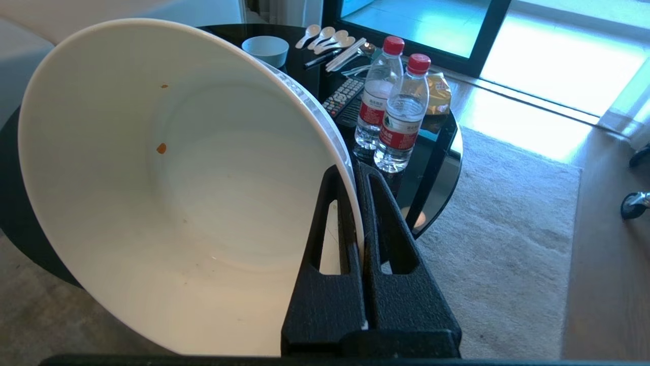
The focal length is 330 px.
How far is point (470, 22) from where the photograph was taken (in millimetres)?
1776

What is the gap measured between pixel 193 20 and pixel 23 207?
3.474 feet

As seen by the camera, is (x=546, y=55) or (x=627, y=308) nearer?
(x=627, y=308)

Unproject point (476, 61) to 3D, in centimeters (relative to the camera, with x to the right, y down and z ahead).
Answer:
(82.8, -68.3, 178.8)

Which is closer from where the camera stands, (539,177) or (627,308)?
(627,308)

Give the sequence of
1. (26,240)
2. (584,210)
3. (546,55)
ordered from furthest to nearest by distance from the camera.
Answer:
1. (546,55)
2. (584,210)
3. (26,240)

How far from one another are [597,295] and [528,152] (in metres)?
0.649

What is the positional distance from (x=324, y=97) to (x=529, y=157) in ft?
3.459

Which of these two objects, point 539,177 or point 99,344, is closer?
point 99,344

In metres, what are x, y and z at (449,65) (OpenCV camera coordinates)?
(0.724, -0.703, 1.913)

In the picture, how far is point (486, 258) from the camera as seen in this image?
102.8cm

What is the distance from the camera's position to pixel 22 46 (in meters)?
0.903

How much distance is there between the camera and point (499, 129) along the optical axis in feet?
5.022

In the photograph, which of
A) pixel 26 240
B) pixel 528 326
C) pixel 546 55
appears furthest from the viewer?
pixel 546 55

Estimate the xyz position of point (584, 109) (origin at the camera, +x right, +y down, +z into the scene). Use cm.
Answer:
(129.4, -38.2, 162.3)

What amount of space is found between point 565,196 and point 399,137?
41.03 inches

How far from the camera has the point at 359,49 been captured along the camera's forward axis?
94.0cm

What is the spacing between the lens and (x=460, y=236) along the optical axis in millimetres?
1089

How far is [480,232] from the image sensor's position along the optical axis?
110.2 centimetres

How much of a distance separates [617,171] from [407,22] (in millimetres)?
1339

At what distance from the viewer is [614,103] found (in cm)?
149.3

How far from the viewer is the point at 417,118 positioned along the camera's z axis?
0.513 meters

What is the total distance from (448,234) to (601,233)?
54.0cm
